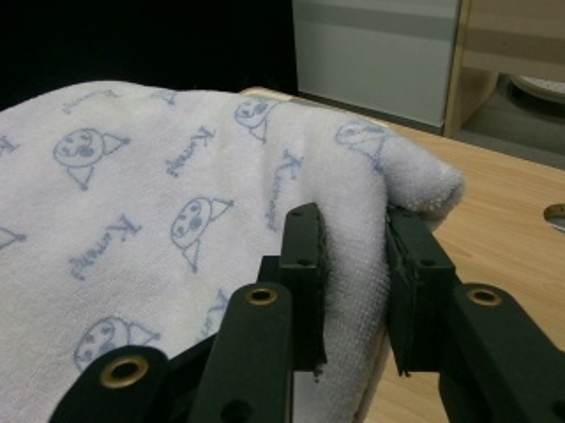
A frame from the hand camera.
### Give me the depth of the spot at pixel 239,138. Use a full sentence.
The range from the camera to the spot at pixel 239,138 is 144 millimetres.

### How far is the spot at pixel 239,138 to the spot at pixel 399,101? Use a full sentence.
The distance from the spot at pixel 239,138 to the spot at pixel 399,101 is 1498 millimetres.

### Which is farther from the spot the photo was taken from, the spot at pixel 57,39 or the spot at pixel 519,222? Use a full sentence.
Given the spot at pixel 57,39 and the spot at pixel 519,222, the farther one from the lens is the spot at pixel 57,39.

### In the actual world, the spot at pixel 519,222 is how far from the spot at pixel 57,39? Use a full sentence.
The direct distance between the spot at pixel 519,222 and the spot at pixel 57,39 works out to 1072 millimetres.

